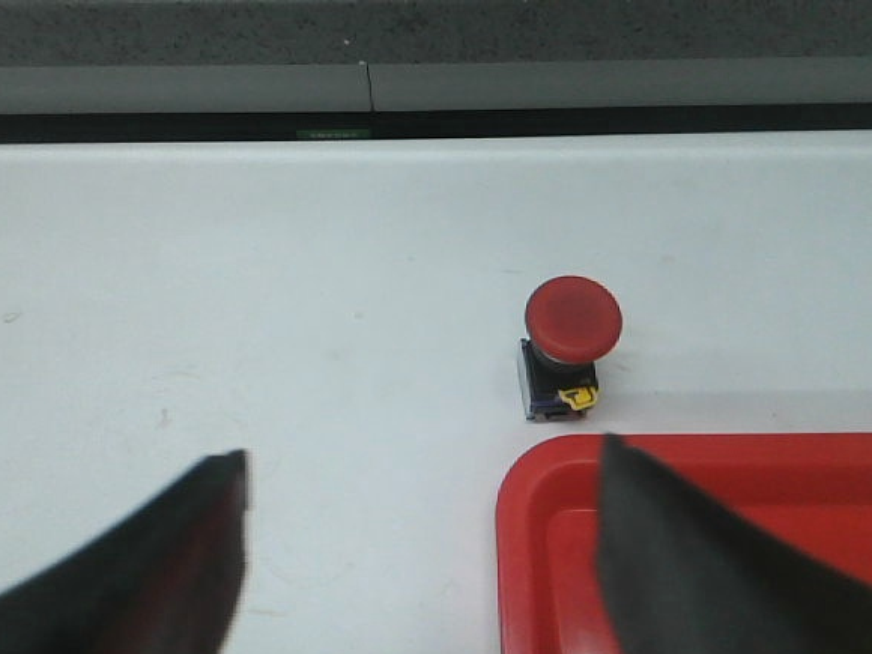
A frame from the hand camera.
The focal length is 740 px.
Determine how far the end effector tips are from the red button. I need it in cm.
Distance is 18.1 centimetres.
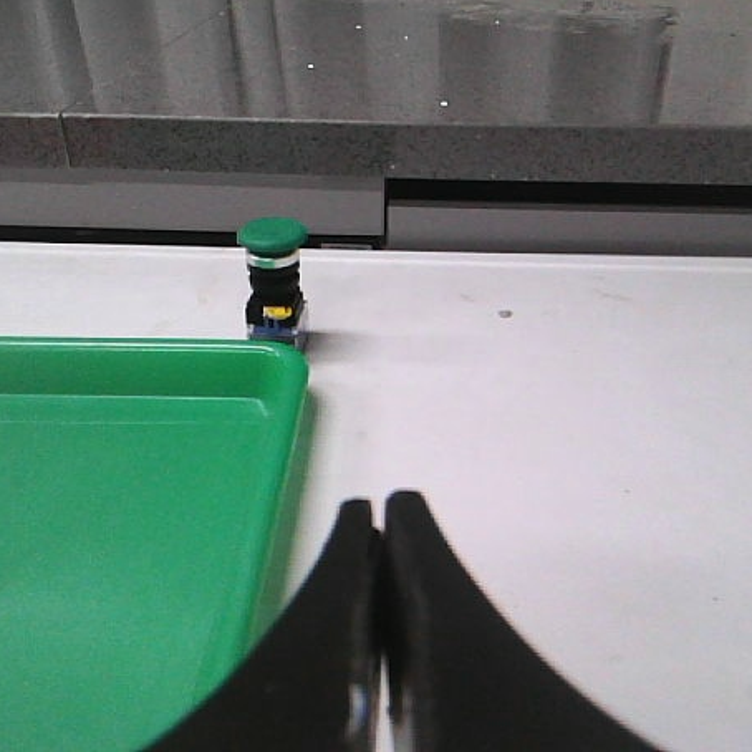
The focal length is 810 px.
Determine how far the end effector tips are from the green tray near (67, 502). I need it in cm.
Distance is 29.6 centimetres.
